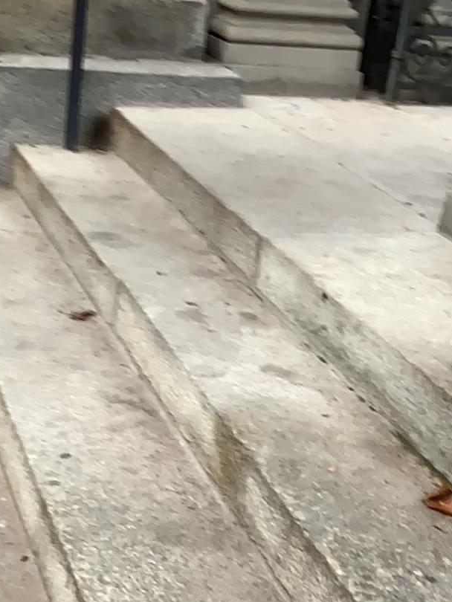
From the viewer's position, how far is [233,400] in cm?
222

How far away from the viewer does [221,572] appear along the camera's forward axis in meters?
1.91

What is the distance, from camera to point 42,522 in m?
2.06

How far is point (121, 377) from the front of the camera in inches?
102

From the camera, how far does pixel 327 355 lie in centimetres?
245

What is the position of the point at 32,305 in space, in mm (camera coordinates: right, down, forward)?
(-485, 11, 2957)

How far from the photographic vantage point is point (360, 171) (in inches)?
136

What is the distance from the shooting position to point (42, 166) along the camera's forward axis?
3.62m

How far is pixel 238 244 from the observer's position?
298cm

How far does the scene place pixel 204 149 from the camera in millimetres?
3504

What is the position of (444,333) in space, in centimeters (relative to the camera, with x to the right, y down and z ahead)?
(42, 6, 231)
